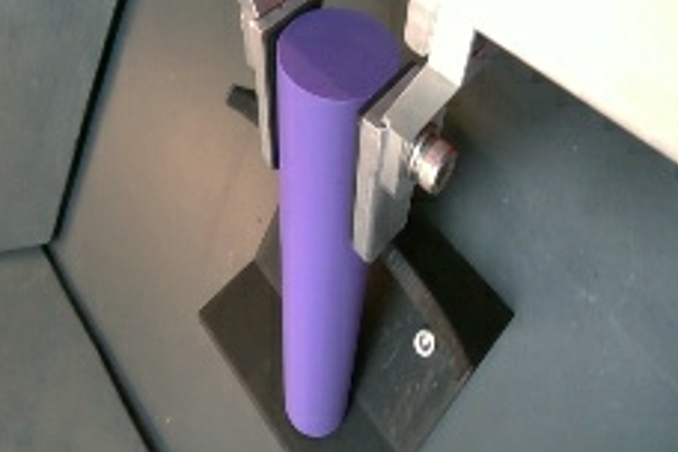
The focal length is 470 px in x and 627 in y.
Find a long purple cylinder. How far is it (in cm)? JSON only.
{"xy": [331, 63], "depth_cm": 11.8}
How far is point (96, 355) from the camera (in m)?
0.37
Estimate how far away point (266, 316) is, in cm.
25.8
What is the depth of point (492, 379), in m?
0.21
